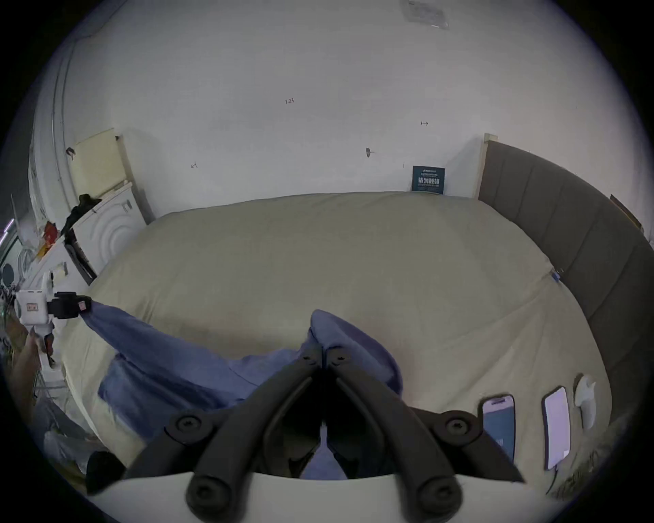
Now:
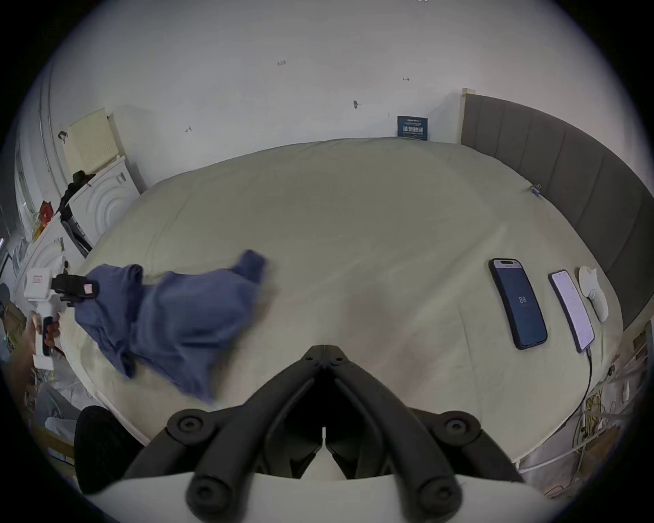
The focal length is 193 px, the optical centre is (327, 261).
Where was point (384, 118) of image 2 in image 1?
[399, 168]
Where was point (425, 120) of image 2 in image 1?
[442, 170]
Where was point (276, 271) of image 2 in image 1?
hidden
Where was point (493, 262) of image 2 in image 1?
[483, 402]
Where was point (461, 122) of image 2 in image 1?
[480, 172]
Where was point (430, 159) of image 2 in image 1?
[445, 234]
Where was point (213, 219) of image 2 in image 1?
[204, 306]
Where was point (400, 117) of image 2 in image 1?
[415, 168]
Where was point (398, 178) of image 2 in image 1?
[405, 274]
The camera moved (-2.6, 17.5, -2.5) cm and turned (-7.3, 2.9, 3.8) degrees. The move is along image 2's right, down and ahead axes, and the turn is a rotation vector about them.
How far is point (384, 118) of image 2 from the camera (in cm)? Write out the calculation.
In image 1: (399, 168)
Lens distortion: too large to triangulate
Depth by eye ≈ 80.3 cm
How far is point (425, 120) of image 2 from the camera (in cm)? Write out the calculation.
In image 1: (442, 170)
Lens distortion: too large to triangulate
Depth by eye ≈ 77.6 cm
